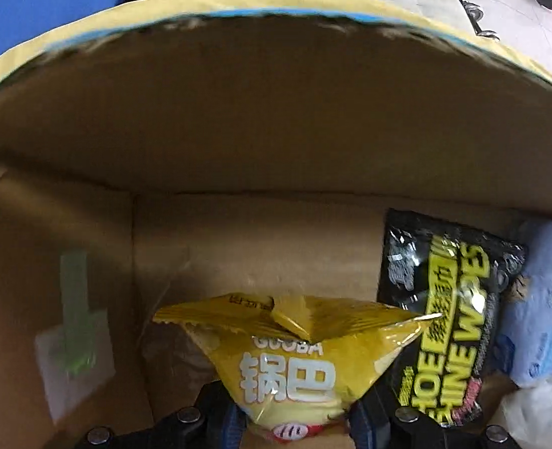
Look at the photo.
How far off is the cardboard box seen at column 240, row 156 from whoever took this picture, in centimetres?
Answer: 9.2 cm
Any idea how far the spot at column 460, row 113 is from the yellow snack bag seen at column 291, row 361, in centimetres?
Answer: 7.3 cm
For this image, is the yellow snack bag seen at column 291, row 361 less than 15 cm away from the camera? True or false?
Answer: true
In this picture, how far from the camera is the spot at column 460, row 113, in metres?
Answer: 0.054 m
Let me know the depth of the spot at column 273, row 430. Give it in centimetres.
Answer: 6.9 cm
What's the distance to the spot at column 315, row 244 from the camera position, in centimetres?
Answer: 13.8 cm
